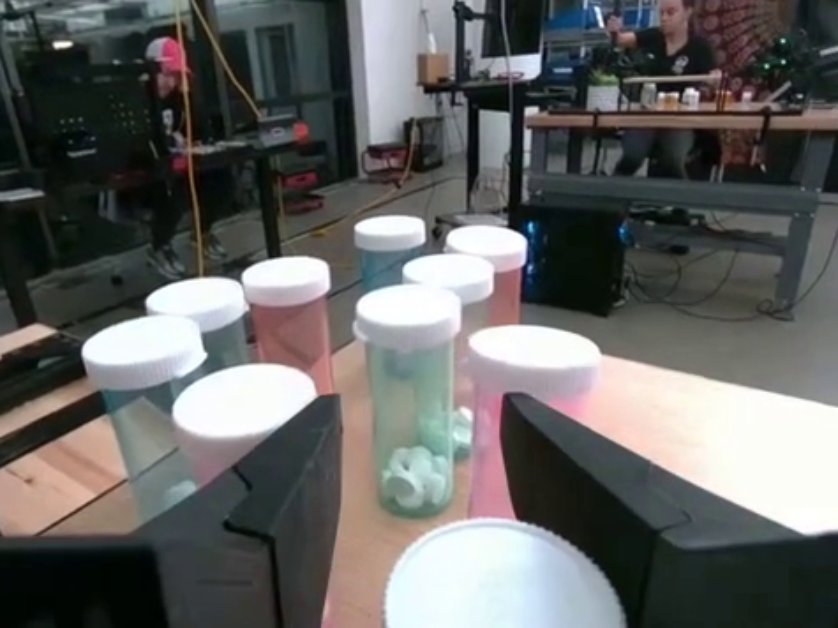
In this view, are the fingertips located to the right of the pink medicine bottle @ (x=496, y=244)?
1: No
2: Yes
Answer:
1
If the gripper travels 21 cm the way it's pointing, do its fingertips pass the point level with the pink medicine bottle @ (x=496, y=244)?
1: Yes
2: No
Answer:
1
